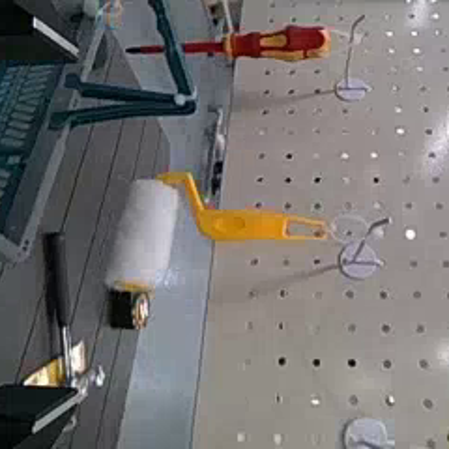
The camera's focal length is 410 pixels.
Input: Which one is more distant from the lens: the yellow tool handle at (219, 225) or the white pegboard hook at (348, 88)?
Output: The white pegboard hook.
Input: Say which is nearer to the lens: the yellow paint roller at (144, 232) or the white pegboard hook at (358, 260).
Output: The yellow paint roller.
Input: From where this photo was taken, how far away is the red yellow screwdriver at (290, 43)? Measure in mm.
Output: 379 millimeters.
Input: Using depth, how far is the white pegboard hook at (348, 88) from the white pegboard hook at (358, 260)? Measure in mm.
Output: 202 millimeters.
